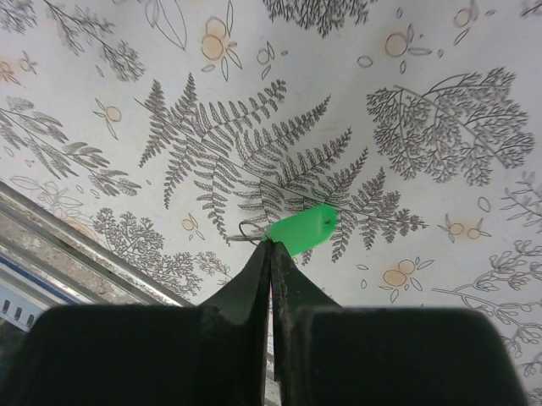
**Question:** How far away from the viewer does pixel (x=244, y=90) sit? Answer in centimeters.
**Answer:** 15.8 centimeters from the camera.

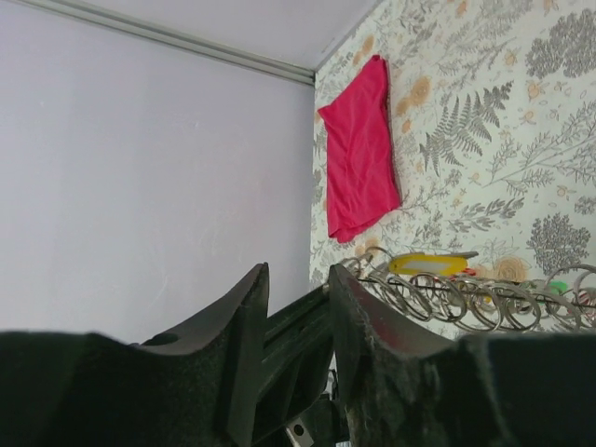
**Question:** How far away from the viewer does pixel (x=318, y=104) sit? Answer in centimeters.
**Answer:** 90.0 centimeters from the camera.

